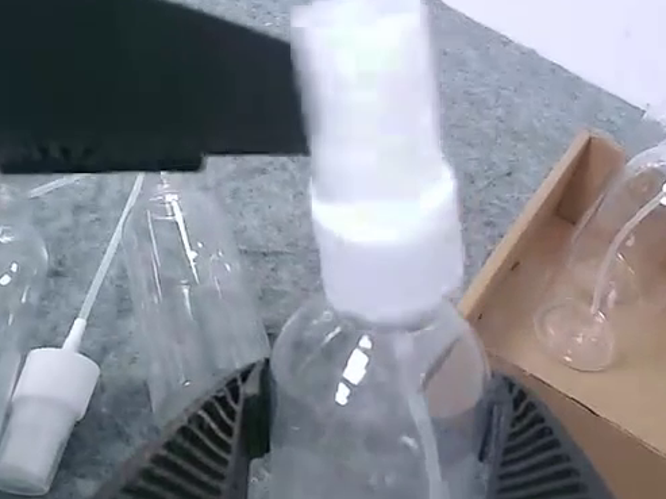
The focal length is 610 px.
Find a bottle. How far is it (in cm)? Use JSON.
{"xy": [197, 313], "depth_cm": 24.5}
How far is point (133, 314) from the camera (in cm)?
23.9
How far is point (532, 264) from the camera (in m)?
0.30
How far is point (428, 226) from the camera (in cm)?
9.9
